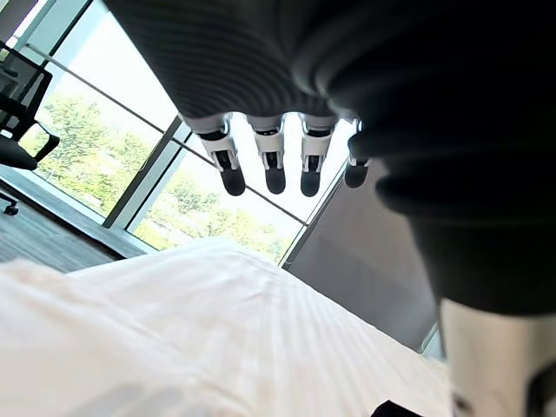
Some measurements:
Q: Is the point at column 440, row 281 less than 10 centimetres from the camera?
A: Yes.
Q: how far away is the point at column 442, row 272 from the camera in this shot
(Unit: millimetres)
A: 69 millimetres or so.
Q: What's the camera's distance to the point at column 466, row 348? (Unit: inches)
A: 2.8 inches.
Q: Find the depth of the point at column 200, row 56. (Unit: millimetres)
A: The camera is 73 millimetres from the point at column 200, row 56.
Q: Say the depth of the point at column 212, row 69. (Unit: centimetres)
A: 7.6 centimetres or so.
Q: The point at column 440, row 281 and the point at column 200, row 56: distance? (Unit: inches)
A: Around 3.5 inches, point to point.
